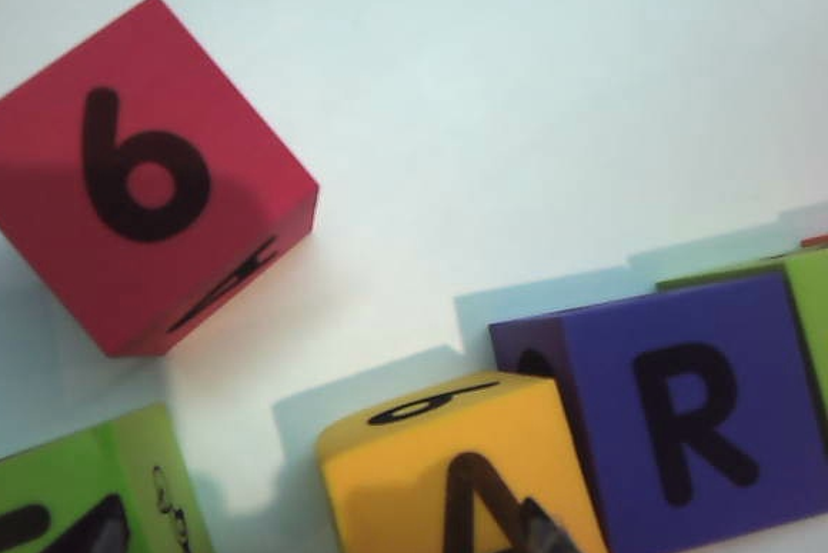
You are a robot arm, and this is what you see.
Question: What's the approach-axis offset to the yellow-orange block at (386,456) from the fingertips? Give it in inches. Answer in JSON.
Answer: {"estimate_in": 0.9}

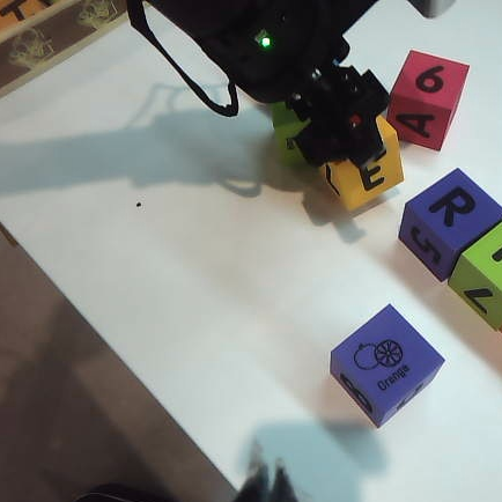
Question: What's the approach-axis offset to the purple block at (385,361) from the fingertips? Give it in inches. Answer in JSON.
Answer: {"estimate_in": 7.4}

